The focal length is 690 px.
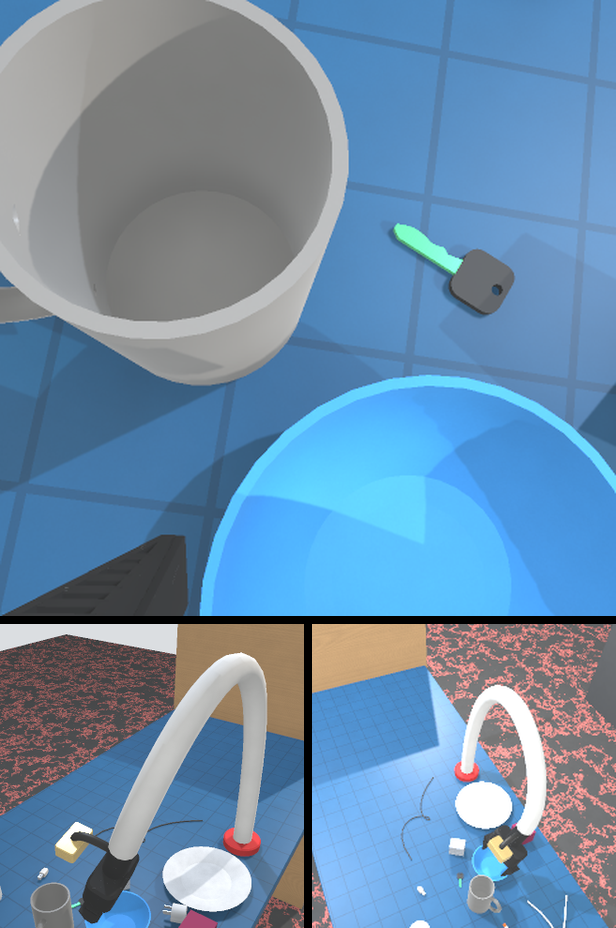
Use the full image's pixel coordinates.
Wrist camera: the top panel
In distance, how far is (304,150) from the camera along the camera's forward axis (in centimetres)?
15.8

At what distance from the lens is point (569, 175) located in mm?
250

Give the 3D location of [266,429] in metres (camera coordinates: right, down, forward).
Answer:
(-0.013, 0.039, 0.226)

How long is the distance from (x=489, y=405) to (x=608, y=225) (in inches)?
3.76

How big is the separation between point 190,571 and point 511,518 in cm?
10.2

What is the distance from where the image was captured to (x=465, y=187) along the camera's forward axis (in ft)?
0.808

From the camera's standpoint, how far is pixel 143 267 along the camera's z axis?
228 mm

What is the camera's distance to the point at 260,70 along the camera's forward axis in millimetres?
146

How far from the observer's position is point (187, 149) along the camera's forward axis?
7.89 inches

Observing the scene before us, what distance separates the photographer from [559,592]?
0.687 ft

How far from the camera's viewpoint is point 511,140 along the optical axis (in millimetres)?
251

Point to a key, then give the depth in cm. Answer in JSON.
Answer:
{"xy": [465, 271], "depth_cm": 23.7}

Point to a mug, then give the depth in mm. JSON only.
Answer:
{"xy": [138, 183], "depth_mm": 210}

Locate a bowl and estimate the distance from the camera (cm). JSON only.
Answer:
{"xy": [428, 522], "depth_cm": 22.0}

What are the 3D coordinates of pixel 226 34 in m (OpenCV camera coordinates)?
(-0.016, -0.055, 0.139)
